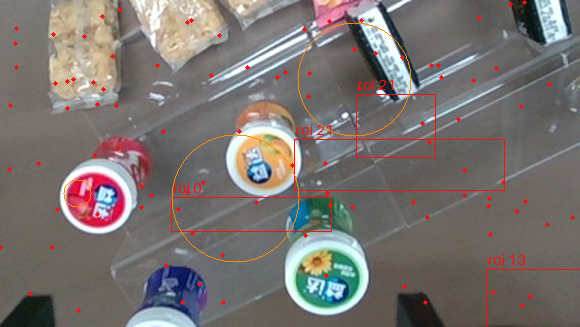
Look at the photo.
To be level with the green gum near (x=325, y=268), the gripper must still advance 21 centimeters.
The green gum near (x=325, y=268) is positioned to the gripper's right.
